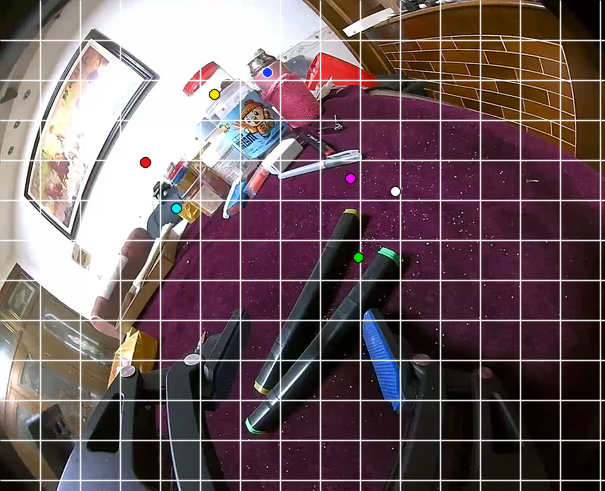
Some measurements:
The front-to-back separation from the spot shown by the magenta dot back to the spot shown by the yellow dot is 0.101 m.
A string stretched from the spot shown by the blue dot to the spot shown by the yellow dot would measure 0.102 m.
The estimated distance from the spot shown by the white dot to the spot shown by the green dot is 0.062 m.
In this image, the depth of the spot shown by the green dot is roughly 0.160 m.
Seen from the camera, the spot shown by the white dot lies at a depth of 0.168 m.
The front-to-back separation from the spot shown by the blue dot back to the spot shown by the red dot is 1.092 m.
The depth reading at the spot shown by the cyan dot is 1.478 m.
